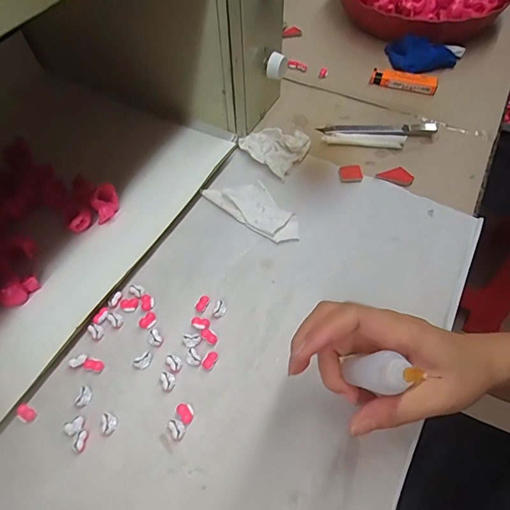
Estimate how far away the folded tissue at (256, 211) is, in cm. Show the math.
Edge pixels: (201, 192), (298, 238)
Physical size ≈ 10.5 cm
Apparent size = √((298 − 201)² + (238 − 192)²) = 107 px
Focal length ≈ 400 px
Depth = focal length × physical size / apparent size = 400 × 10.5 / 107 = 39.3 cm
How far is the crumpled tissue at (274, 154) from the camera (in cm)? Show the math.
Edge pixels: (239, 138), (287, 173)
Physical size ≈ 6.4 cm
Apparent size = √((287 − 239)² + (173 − 138)²) = 59 px
Depth = focal length × physical size / apparent size = 400 × 6.4 / 59 = 43.4 cm
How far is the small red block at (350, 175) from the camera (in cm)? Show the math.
Edge pixels: (338, 173), (362, 173)
Physical size ≈ 2.5 cm
Apparent size = 362 − 338 = 24 px
Depth = focal length × physical size / apparent size = 400 × 2.5 / 24 = 41.7 cm
